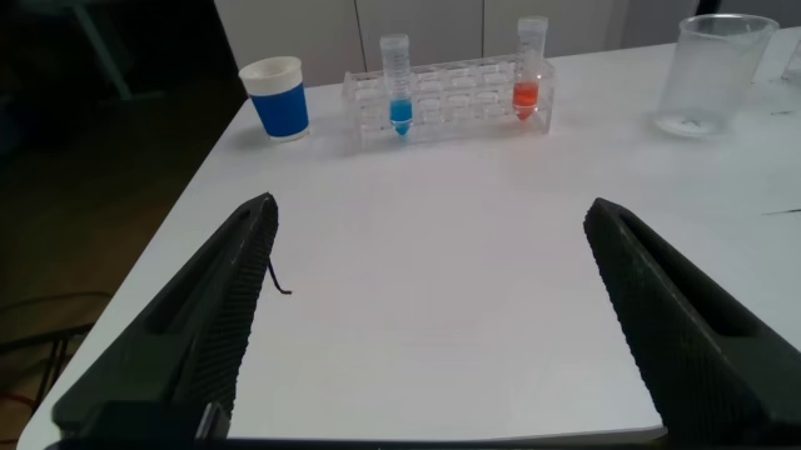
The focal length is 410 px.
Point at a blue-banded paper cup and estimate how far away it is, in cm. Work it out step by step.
Location: (282, 114)
Edge pixels: (269, 59), (279, 141)
Apparent span = sqrt((279 - 269)^2 + (141 - 59)^2) = 83 px
True span ≈ 10.7 cm
Depth = focal length * true span / apparent span = 410 * 10.7 / 83 = 52.9 cm
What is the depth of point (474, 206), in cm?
38.9
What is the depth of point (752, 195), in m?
0.356
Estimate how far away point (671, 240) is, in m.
0.328
